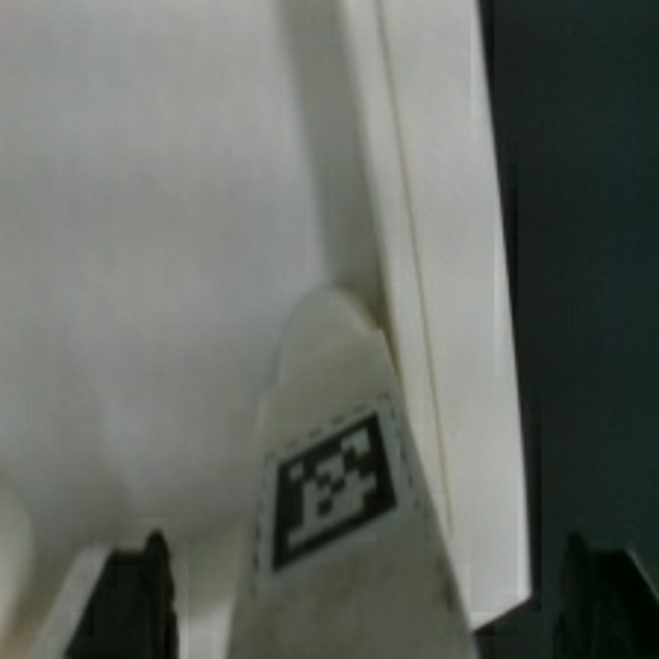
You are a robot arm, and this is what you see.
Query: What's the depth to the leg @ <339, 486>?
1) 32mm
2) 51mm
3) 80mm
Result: 3
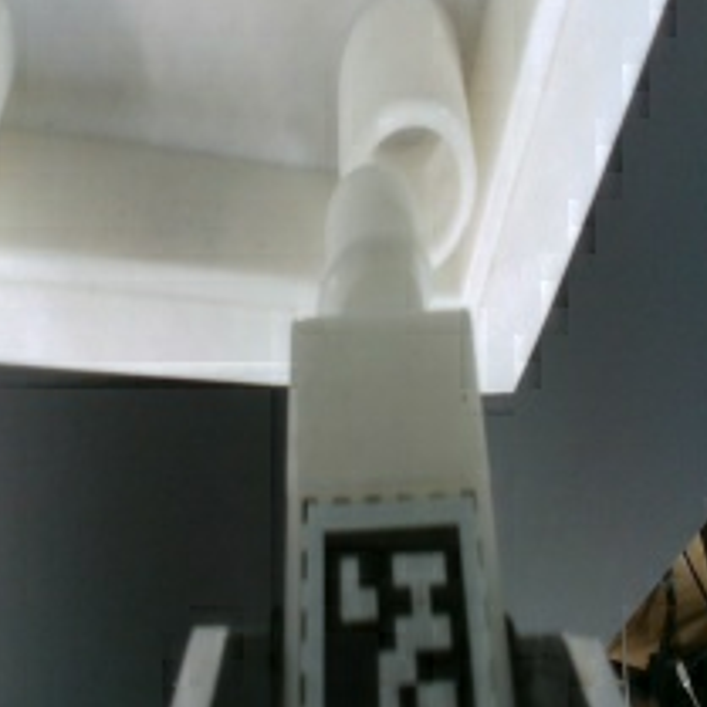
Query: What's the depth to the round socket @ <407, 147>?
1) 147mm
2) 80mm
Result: 1
